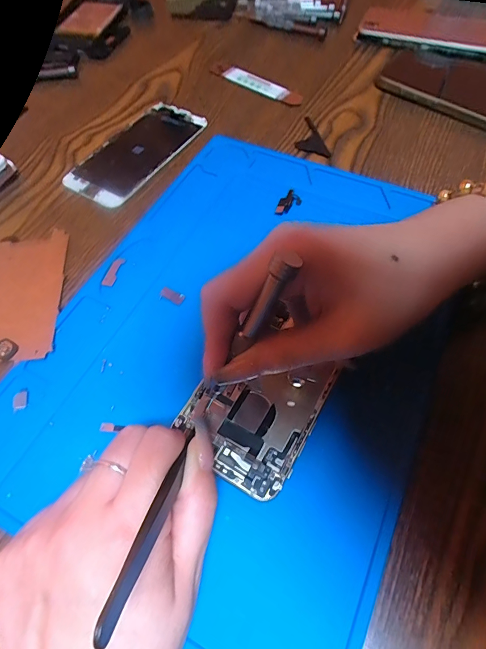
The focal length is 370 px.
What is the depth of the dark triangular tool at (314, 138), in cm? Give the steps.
Edge pixels: (294, 143), (331, 157)
Real size across the view ≈ 3.5 cm
Apparent size = √((331 - 294)² + (157 - 143)²) = 40 px
Distance = focal length × real size / apparent size = 370 × 3.5 / 40 = 32.4 cm
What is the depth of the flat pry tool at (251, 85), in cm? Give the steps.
Edge pixels: (214, 66), (301, 103)
Real size across the view ≈ 9.7 cm
Apparent size = √((301 - 214)² + (103 - 66)²) = 95 px
Distance = focal length × real size / apparent size = 370 × 9.7 / 95 = 37.8 cm
